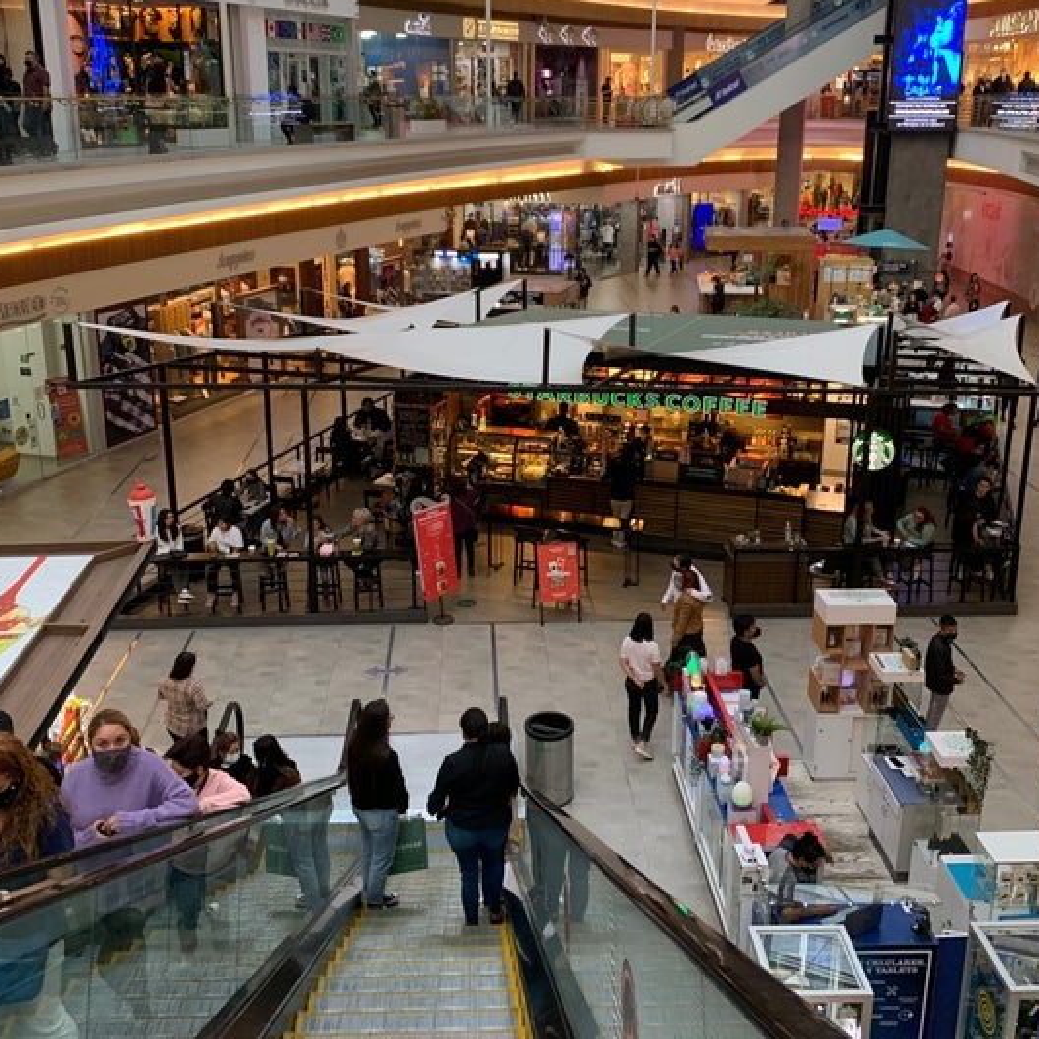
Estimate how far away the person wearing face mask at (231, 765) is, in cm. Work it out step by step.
Edge pixels: (216, 731), (251, 793)
Actual span ≈ 43.5 cm
Apparent span = √((251 - 216)² + (793 - 731)²) = 71 px
Focal length ≈ 1170 px
Depth = focal length × actual span / apparent span = 1170 × 43.5 / 71 = 716.8 cm
